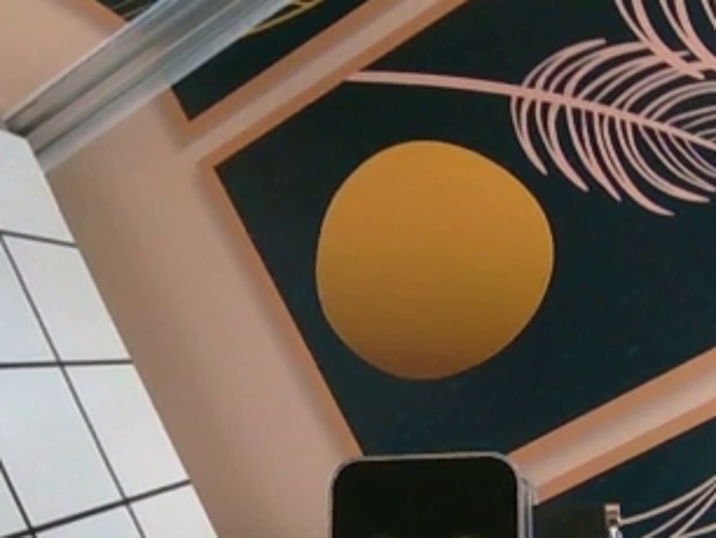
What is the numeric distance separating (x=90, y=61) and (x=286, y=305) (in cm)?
24.8

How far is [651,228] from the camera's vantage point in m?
0.654

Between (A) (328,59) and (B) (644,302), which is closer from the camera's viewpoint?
(B) (644,302)

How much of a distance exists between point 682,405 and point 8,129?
547 millimetres

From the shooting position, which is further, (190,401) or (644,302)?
(190,401)

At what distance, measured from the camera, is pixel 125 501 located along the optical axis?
577mm

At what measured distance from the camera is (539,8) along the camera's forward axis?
0.689 metres

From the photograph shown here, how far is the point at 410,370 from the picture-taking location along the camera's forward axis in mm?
695

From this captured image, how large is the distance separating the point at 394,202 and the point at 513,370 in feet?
0.509

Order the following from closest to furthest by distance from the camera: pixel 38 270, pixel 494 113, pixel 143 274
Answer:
pixel 38 270 < pixel 494 113 < pixel 143 274

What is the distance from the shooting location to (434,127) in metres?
0.704

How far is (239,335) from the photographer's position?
0.733 metres

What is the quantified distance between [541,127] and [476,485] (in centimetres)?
52.4

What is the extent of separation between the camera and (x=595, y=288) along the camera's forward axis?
661 mm

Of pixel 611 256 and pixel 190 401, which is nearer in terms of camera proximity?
pixel 611 256

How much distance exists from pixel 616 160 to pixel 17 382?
428mm

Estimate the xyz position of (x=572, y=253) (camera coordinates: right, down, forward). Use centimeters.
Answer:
(15.3, -1.0, 66.8)

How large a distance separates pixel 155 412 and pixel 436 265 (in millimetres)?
236

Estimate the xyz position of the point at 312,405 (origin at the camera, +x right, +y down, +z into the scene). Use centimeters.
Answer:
(-3.5, 10.6, 71.1)

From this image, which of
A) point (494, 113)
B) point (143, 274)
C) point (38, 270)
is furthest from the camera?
point (143, 274)

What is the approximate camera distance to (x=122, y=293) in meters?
0.731

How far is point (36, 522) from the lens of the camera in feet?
1.608

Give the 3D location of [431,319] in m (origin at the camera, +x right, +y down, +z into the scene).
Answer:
(0.055, 0.038, 0.693)
